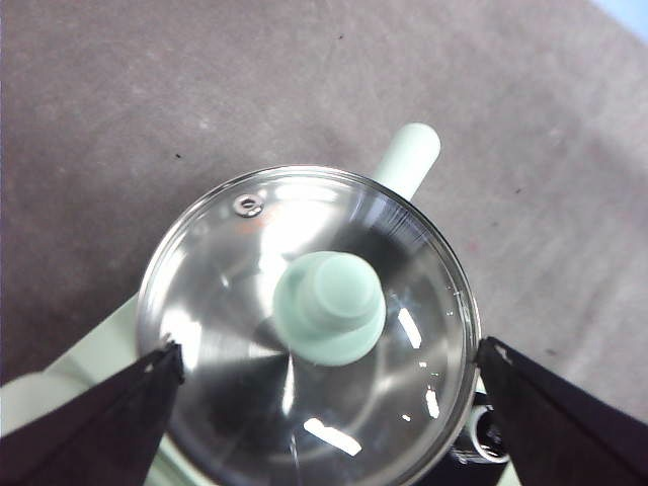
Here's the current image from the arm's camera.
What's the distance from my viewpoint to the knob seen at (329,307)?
About 17.1 cm
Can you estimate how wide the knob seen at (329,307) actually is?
About 5.0 cm
